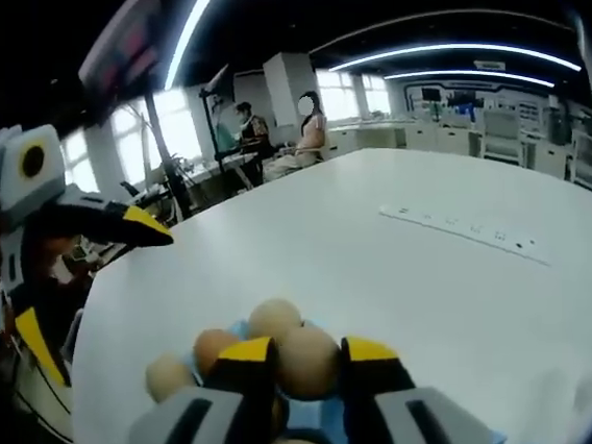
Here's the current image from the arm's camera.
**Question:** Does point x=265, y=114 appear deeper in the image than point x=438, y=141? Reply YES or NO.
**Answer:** YES.

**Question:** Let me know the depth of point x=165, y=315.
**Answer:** It's 23 centimetres away.

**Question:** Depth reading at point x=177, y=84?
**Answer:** Point x=177, y=84 sits about 333 centimetres away.

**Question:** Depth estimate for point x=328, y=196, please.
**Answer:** Maybe 47 centimetres.

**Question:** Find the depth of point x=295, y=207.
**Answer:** Around 45 centimetres.

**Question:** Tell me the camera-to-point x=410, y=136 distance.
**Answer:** Maybe 215 centimetres.

